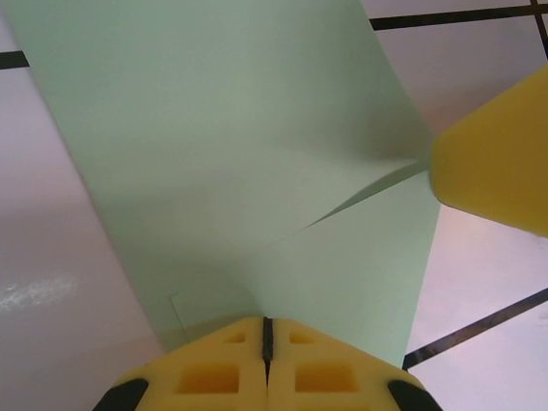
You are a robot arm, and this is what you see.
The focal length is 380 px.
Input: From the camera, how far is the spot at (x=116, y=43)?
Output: 9.2 centimetres
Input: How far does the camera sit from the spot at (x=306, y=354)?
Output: 7.3 centimetres
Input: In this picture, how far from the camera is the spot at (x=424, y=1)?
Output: 12.8 centimetres
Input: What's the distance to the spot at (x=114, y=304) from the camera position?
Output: 8.7 centimetres
